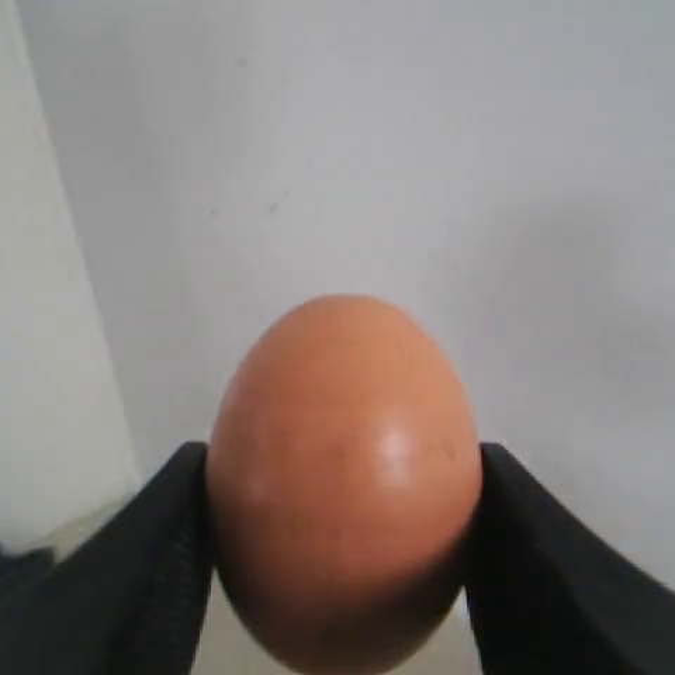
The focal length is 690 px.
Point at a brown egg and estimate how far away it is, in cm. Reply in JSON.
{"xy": [346, 471], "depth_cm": 9.0}
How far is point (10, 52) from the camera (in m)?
0.831
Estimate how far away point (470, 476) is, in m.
0.101
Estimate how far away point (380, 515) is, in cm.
9.0
